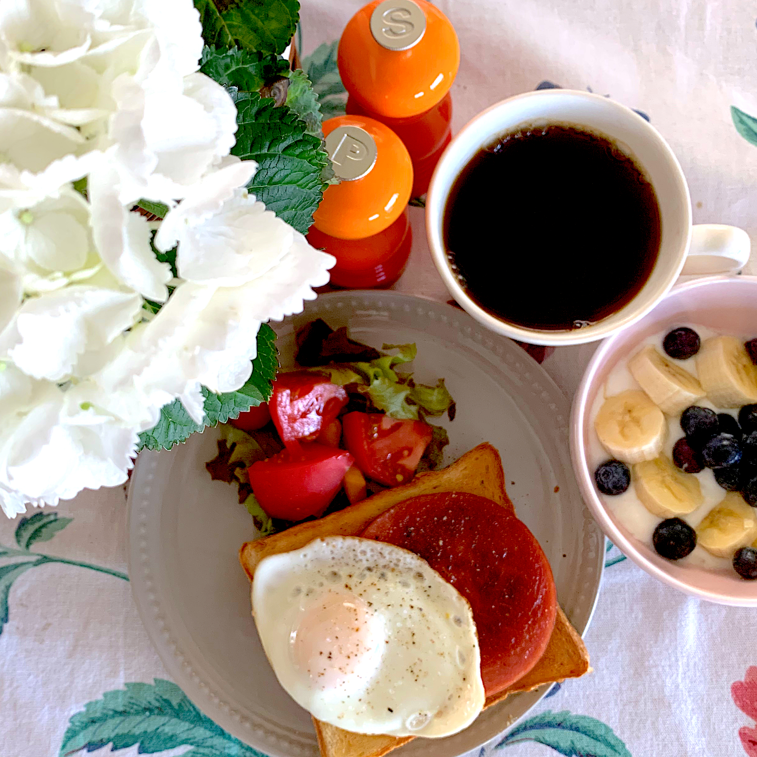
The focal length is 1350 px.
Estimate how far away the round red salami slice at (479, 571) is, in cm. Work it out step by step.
Endpoints: (402, 500), (532, 668)
Real size ~ 9.3 cm
Size in the image = sqrt((532 - 402)**2 + (668 - 500)**2) = 212 px
Depth = focal length * real size / size in the image = 1350 * 9.3 / 212 = 59.2 cm
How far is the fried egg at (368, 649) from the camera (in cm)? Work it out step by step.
Endpoints: (258, 633), (477, 634)
Real size ~ 9.6 cm
Size in the image = sqrt((477 - 258)**2 + (634 - 633)**2) = 219 px
Depth = focal length * real size / size in the image = 1350 * 9.6 / 219 = 59.2 cm
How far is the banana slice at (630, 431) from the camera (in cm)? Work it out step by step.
Endpoints: (631, 389), (631, 463)
Real size ~ 3.2 cm
Size in the image = 463 - 389 = 74 px
Depth = focal length * real size / size in the image = 1350 * 3.2 / 74 = 58.4 cm
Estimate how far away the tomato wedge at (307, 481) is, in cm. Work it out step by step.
Endpoints: (248, 468), (348, 468)
Real size ~ 4.5 cm
Size in the image = 348 - 248 = 100 px
Depth = focal length * real size / size in the image = 1350 * 4.5 / 100 = 60.8 cm
